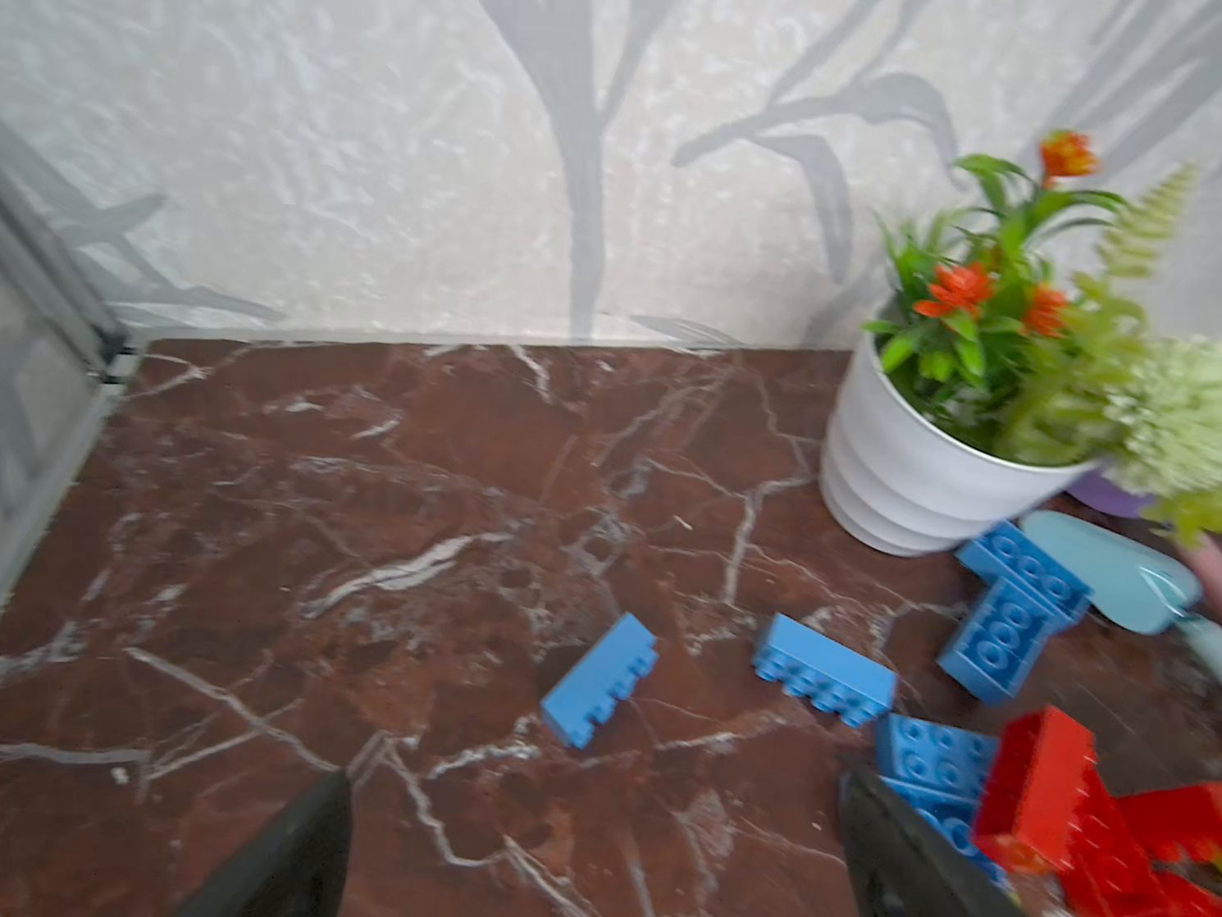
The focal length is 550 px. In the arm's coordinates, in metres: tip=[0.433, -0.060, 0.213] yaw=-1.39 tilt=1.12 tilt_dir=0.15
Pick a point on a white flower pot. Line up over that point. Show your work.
White flower pot: pixel (917, 494)
Where the gripper would land: (565, 893)
Gap right in the picture: about 0.184 m
Gap up in the picture: about 0.159 m
Picture right, in the arm's axes = (cos(yaw), sin(yaw)) = (cos(-1.39), sin(-1.39)) = (0.180, -0.984)
Picture up, in the arm's axes = (-sin(yaw), cos(yaw)) = (0.984, 0.180)
Move = gap right * picture right + gap up * picture up = 0.184 * (0.180, -0.984) + 0.159 * (0.984, 0.180) = (0.190, -0.152) m
Goal = tip + move = (0.433, -0.060) + (0.190, -0.152) = (0.623, -0.212) m
Length of the move = sqrt(0.190^2 + (-0.152)^2) = 0.243 m
Already lined up (within 0.02 m)? 0.243 >= 0.02, so no
